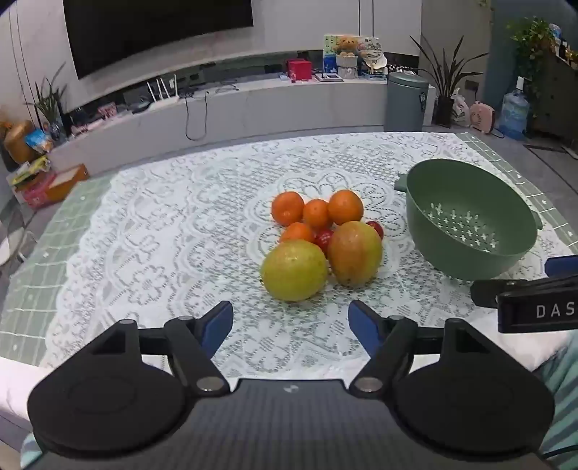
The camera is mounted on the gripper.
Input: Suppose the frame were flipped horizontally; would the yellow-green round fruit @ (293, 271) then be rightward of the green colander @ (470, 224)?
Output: Yes.
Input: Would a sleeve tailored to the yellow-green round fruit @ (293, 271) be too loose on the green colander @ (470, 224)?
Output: No.
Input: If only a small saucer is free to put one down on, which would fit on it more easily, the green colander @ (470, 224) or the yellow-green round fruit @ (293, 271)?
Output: The yellow-green round fruit.
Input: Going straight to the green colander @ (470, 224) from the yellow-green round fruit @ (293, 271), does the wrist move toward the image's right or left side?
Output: Right.
